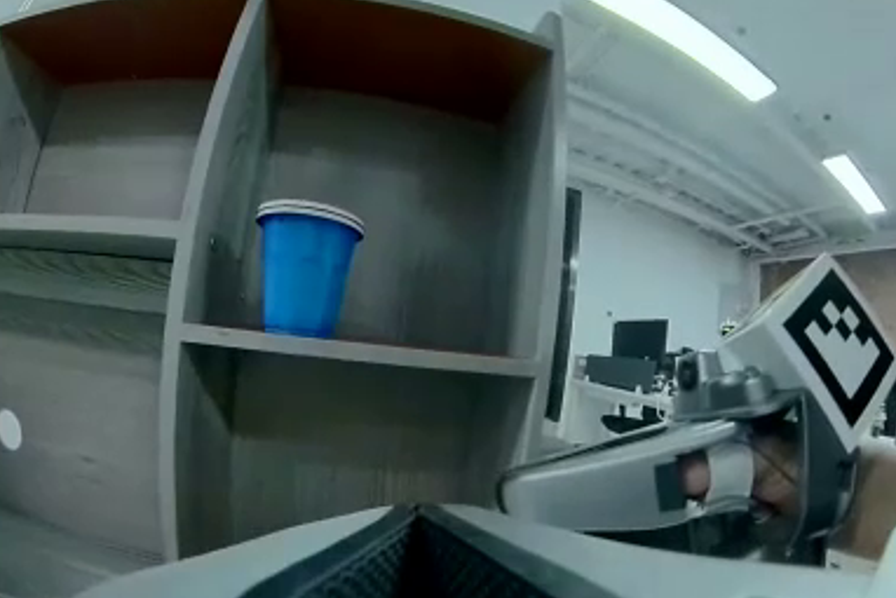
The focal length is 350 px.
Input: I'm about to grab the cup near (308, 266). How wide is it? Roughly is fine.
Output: 2 inches.
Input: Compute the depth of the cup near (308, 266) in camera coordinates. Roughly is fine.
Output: 9 inches.
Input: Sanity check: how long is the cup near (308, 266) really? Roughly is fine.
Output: 3 inches.
